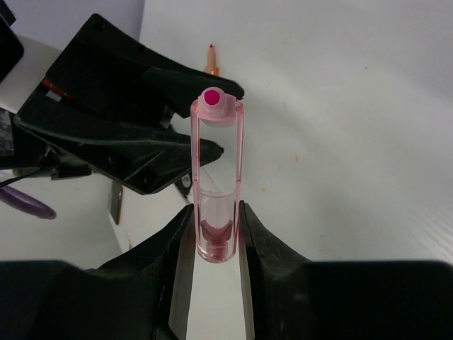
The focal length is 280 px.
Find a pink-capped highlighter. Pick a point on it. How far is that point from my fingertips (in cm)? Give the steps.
Where the fingertips would meet: at (218, 208), depth ≈ 14.9 cm
Pink-capped highlighter: at (216, 212), depth ≈ 15.2 cm
Forward = object depth − fingertip depth = 15.2 − 14.9 = 0.3 cm
Right of the fingertips ≈ -0.1 cm
Down from the fingertips ≈ 0.2 cm
Distance = √(forward² + right² + down²) = √(0.3² + (-0.1)² + 0.2²) = 0.4 cm
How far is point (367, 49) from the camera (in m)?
0.245
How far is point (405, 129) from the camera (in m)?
0.229
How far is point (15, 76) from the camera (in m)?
0.189
